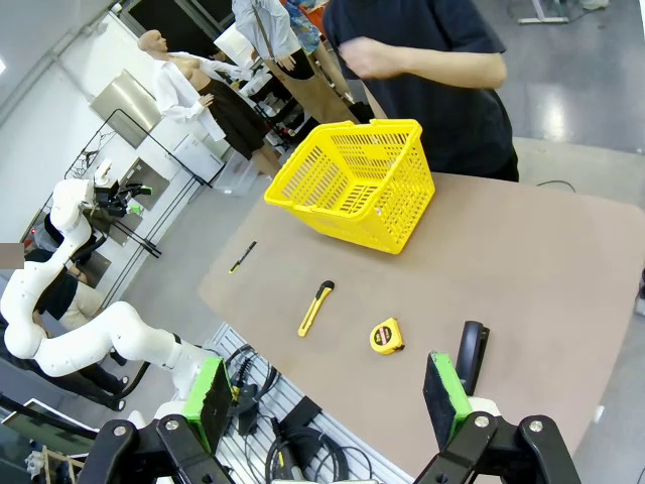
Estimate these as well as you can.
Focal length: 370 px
**hey, quick one: if someone slid the yellow basket @ 357,182 over to the round yellow tape measure, would it be getting closer to the camera or farther from it?**
closer

**To place the round yellow tape measure at the yellow basket @ 357,182, would a person move it down or up in the picture?**
up

**Is the round yellow tape measure narrow enough for a 3 in grip? Return a boolean.**
True

